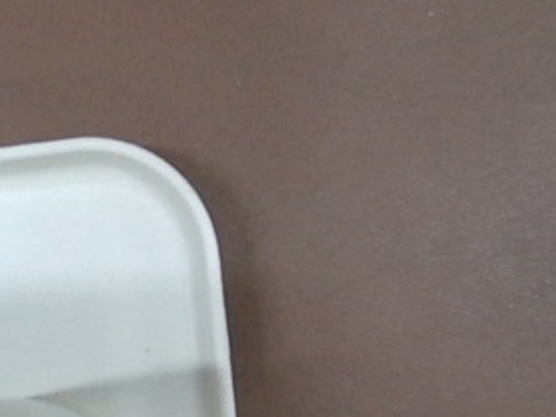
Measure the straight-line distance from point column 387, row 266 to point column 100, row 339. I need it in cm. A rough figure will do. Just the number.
8
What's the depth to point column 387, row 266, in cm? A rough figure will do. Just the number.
21
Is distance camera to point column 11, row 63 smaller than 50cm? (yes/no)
yes
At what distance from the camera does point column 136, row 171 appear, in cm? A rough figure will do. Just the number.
20
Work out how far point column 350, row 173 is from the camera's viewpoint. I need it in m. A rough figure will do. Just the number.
0.21
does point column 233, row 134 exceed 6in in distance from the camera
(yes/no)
yes
